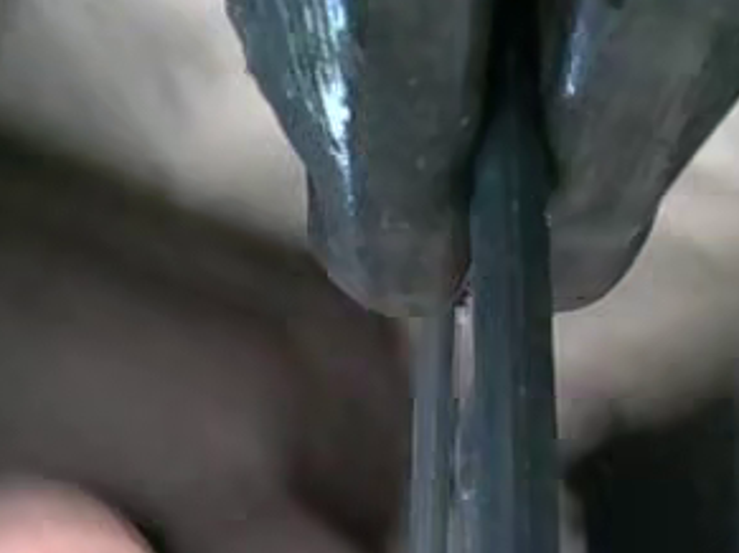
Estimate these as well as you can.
For this image, determine the depth of point x=427, y=267. Report lengths in mm. Number only.

82

How much farther than point x=412, y=79 is point x=620, y=265 from the camera? Report lengths in mm. Number only.

21

How far are point x=620, y=265 and point x=709, y=69 from each other? Report lengths in mm. Number only.

25

what is distance of point x=623, y=252 to the camera
Report lengths in mm. Number only.

83

